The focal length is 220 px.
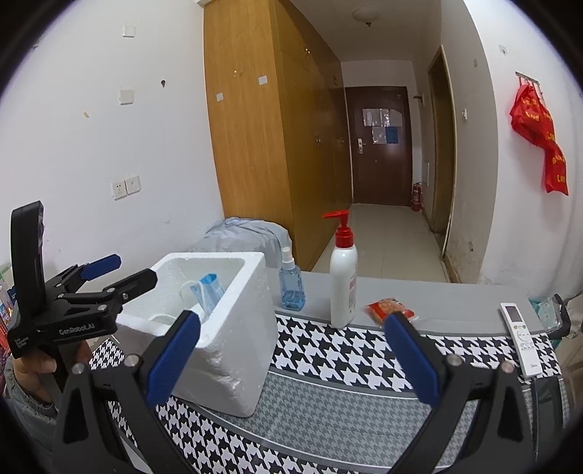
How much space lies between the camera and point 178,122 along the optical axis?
1.15 metres

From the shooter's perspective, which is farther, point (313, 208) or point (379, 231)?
point (379, 231)

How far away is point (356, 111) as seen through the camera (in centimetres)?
304.5

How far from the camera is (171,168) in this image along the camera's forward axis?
1.18 m

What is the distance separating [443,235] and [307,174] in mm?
1817

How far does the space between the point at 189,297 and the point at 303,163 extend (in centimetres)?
145.3

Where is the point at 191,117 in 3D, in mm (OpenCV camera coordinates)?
(-688, -889, 1224)

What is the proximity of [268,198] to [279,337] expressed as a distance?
1245mm

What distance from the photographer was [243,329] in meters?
0.22

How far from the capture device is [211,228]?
159.4cm

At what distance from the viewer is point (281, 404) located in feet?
0.81

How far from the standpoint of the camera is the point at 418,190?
3.06 metres

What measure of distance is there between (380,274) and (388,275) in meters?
0.07

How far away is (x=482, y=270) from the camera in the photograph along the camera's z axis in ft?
3.21

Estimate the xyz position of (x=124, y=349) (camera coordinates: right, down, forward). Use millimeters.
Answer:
(-224, 136, 214)

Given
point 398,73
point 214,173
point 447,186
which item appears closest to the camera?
point 214,173

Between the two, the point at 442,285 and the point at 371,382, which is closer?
the point at 371,382

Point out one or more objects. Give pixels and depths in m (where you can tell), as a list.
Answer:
- blue spray bottle (292, 284): 0.409 m
- red snack packet (390, 308)
- white remote (519, 337)
- grey table (456, 295): 0.379 m
